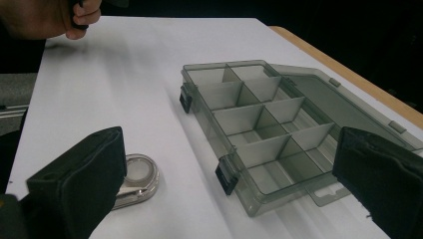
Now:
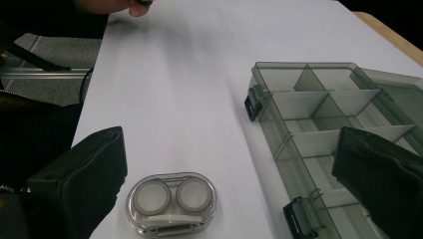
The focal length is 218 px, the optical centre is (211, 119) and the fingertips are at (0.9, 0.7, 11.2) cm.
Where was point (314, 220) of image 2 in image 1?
[232, 168]
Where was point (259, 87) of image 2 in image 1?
[188, 84]
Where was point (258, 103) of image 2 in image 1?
[188, 96]
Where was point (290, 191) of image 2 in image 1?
[218, 156]
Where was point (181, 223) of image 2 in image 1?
[126, 192]
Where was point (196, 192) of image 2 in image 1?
[139, 168]
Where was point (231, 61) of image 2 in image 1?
[167, 69]
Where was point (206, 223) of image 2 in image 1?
[149, 191]
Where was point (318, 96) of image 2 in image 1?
[236, 85]
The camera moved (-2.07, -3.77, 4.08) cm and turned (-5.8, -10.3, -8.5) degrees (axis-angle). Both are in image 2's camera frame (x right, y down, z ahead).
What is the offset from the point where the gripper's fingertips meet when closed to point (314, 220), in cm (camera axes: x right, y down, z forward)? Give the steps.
Same point in image 1: (232, 168)
Lens distortion: small
Without the rotation = (232, 168) rotated by (5.8, 10.3, 8.5) degrees = (266, 152)
Disparity in y = 152 − 220 = -68 px
Pixels from centre = 152 − 119 = 33 px
Depth = (focal length × move down − pixels from centre × move ahead) ÷ disparity = (218 × (-3.77) − 33 × 4.08) ÷ (-68) = (-821.86 − 134.64) ÷ (-68) = -956.5 ÷ (-68) = 14.1 cm
Right of the camera ≈ 6.8 cm
Down from the camera ≈ 6.6 cm
Offset = (right, down, depth) − fingertips = (6.8, 6.6, 14.1) − (0.9, 0.7, 11.2) = (5.9, 5.9, 2.9) cm
Between the fingers? no
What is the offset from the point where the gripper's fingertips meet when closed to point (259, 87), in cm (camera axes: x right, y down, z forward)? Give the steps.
Same point in image 1: (188, 84)
Lens distortion: small
Without the rotation = (188, 84) rotated by (5.8, 10.3, 8.5) degrees = (234, 61)
Disparity in y = 61 − 87 = -26 px
Pixels from centre = 61 − 119 = -58 px
Depth = (focal length × move down − pixels from centre × move ahead) ÷ disparity = (218 × (-3.77) − (-58) × 4.08) ÷ (-26) = (-821.86 − (-236.64)) ÷ (-26) = -585.22 ÷ (-26) = 22.5 cm
Right of the camera = (x − centre x) × depth ÷ focal length = (259 − 211) × 22.5 ÷ 218 = 5.0 cm
Down from the camera = (y − centre y) × depth ÷ focal length = (87 − 119) × 22.5 ÷ 218 = -3.3 cm
Offset = (right, down, depth) − fingertips = (5.0, -3.3, 22.5) − (0.9, 0.7, 11.2) = (4.1, -4.0, 11.3) cm
Between the fingers? no
